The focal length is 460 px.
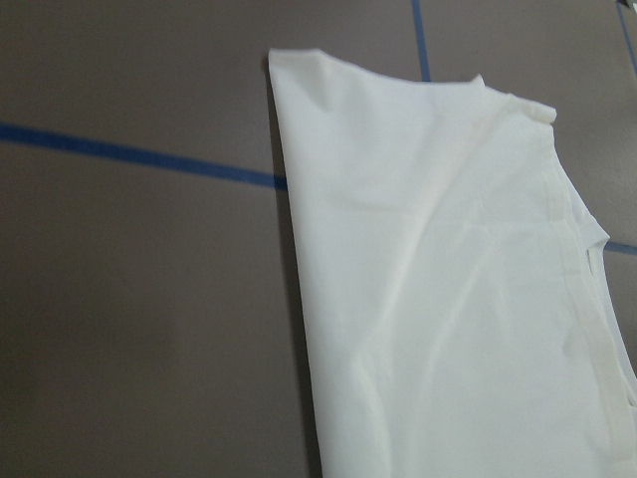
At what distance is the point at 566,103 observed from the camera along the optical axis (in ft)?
1.497

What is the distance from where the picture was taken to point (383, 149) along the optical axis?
31.3 centimetres

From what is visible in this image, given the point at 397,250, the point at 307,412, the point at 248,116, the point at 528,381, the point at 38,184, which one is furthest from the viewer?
the point at 528,381

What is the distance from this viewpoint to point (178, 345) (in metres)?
0.232

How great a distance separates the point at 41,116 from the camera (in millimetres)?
223

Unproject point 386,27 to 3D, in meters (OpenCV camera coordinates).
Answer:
(0.052, -0.163, 0.353)

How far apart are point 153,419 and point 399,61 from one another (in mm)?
292

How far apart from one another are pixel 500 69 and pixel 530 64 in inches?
1.92

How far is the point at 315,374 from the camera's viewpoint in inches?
10.19

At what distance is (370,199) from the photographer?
0.298 metres

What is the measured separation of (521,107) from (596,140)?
115mm

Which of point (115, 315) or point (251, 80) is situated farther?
point (251, 80)

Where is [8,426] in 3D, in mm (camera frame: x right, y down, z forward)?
(-129, 77, 191)

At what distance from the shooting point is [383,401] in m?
0.274

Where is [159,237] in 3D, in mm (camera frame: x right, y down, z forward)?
(-82, -2, 237)

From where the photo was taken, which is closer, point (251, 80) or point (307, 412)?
point (307, 412)

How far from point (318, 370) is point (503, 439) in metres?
0.153

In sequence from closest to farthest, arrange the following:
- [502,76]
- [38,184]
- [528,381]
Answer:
[38,184]
[528,381]
[502,76]

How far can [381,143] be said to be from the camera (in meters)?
0.313

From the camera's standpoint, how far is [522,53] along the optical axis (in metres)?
0.437

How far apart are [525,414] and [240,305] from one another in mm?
227

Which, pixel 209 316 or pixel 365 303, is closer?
pixel 209 316

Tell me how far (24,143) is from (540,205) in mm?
374
